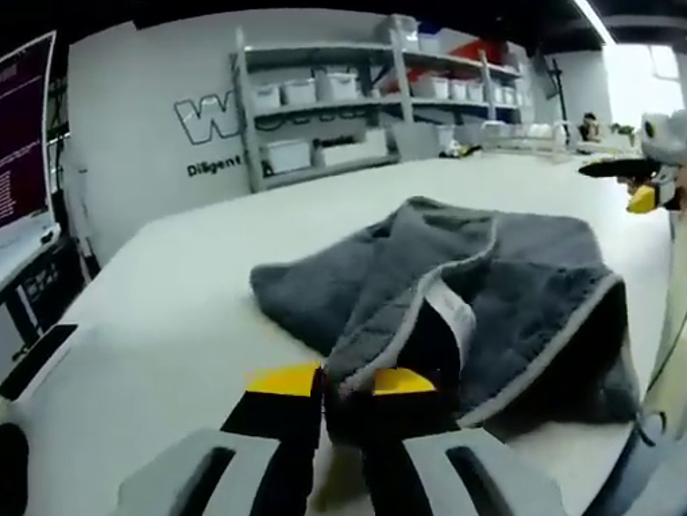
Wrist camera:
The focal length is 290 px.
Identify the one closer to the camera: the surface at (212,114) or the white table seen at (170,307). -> the white table seen at (170,307)
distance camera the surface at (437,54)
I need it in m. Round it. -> approx. 2.6 m
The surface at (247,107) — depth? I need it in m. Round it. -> approx. 1.9 m
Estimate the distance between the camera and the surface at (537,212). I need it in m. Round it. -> approx. 0.4 m
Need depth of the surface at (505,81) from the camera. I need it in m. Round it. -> approx. 3.9 m
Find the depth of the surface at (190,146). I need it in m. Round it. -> approx. 2.3 m
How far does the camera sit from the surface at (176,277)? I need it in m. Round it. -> approx. 0.4 m
